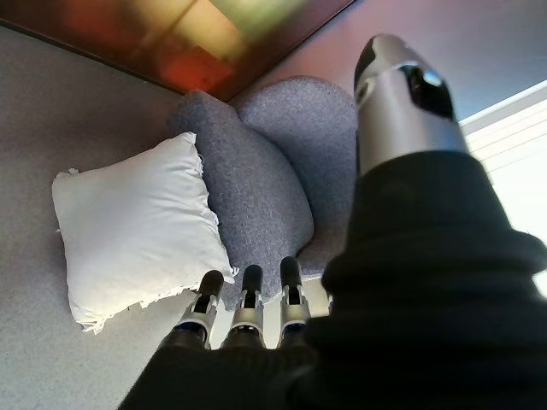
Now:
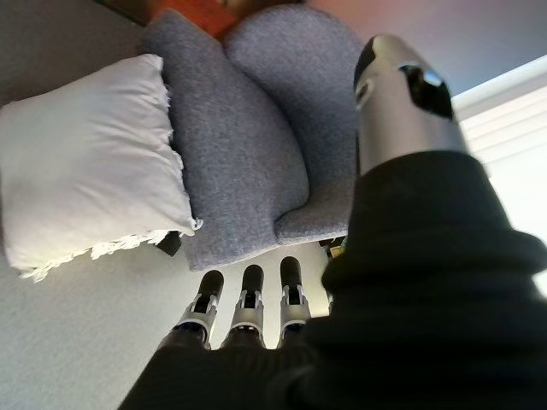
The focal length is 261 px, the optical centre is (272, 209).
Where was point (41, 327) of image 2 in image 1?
[103, 375]
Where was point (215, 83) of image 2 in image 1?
[238, 148]
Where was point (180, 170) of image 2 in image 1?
[217, 226]
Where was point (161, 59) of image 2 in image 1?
[195, 135]
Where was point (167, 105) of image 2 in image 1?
[201, 171]
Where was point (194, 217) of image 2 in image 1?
[231, 266]
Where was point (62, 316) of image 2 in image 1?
[119, 362]
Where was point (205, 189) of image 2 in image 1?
[240, 241]
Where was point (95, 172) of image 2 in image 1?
[154, 238]
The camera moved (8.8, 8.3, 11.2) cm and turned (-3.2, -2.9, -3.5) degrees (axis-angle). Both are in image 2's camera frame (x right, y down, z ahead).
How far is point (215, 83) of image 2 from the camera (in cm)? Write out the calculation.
Match in image 1: (238, 148)
Lens distortion: small
With the camera's turn undone = (238, 148) rotated by (3.2, 2.9, 3.5) degrees = (255, 131)
Shift in y = 131 - 83 = 48 px
Pixels from centre = 131 - 209 = -78 px
Depth = (focal length * move down - pixels from centre * move ahead) / shift = (261 * 8.3 - (-78) * 11.2) / 48 = (2166.3 - (-873.6)) / 48 = 3039.9 / 48 = 63.3 cm
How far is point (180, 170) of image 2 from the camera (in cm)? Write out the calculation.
Match in image 1: (217, 226)
Lens distortion: small
With the camera's turn undone = (217, 226) rotated by (3.2, 2.9, 3.5) degrees = (230, 208)
Shift in x = 230 - 180 = 50 px
Pixels from centre = 230 - 272 = -42 px
Depth = (focal length * move right - pixels from centre * move ahead) / shift = (261 * 8.8 - (-42) * 11.2) / 50 = (2296.8 - (-470.4)) / 50 = 2767.2 / 50 = 55.3 cm
